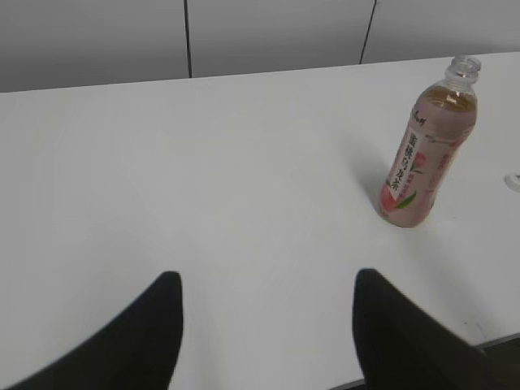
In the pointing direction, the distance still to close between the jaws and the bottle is twelve inches.
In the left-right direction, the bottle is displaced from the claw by seven inches to the right.
